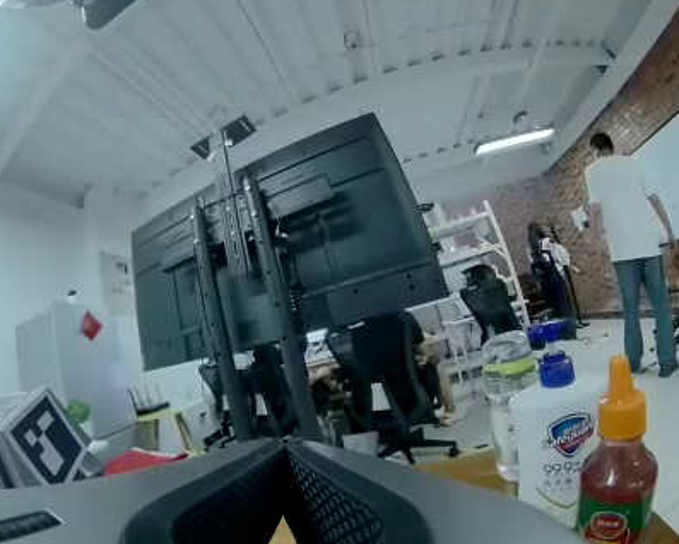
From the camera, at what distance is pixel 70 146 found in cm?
139.7

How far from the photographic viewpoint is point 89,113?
1.30 metres

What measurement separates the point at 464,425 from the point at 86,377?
2.72 meters

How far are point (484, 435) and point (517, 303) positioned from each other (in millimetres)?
1909

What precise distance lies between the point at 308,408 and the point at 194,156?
2.65 metres

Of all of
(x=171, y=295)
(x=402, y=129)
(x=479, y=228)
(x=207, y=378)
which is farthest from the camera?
(x=479, y=228)

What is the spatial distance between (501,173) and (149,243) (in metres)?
4.98

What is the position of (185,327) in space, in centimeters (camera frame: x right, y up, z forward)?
(-57.9, -20.3, 84.9)

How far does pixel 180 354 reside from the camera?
0.81 meters

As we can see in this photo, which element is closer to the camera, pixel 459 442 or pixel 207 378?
pixel 459 442

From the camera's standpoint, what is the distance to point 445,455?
144.6 cm

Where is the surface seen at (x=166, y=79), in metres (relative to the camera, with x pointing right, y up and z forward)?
(-1.182, 1.490, 1.453)

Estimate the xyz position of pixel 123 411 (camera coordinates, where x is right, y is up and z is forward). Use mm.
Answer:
(-1440, -928, 1209)

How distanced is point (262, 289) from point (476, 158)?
427.2 centimetres

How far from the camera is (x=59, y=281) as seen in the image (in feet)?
4.59

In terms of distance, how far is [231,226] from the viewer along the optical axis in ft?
2.60

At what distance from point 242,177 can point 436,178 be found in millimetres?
3883

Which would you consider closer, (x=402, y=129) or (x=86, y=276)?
(x=86, y=276)

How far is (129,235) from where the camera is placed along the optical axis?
2.14 metres

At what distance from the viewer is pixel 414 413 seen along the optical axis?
1.37m

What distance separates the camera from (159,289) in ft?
3.01

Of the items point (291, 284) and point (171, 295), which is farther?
point (171, 295)

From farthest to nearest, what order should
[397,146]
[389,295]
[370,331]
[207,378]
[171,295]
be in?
1. [397,146]
2. [207,378]
3. [370,331]
4. [171,295]
5. [389,295]
